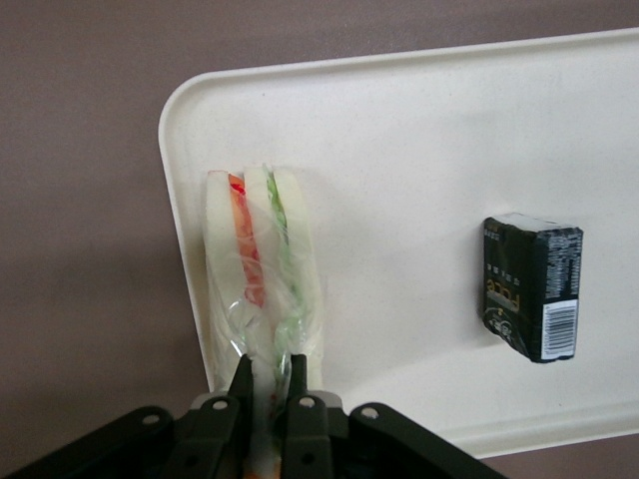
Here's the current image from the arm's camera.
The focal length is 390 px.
The true width of the small black box near (x=530, y=286) is 52 millimeters.
Of the two, the small black box near (x=530, y=286) and the sandwich near (x=261, y=274), the farther is the small black box.
The object referred to as the small black box near (x=530, y=286) is roughly 79 millimeters long.
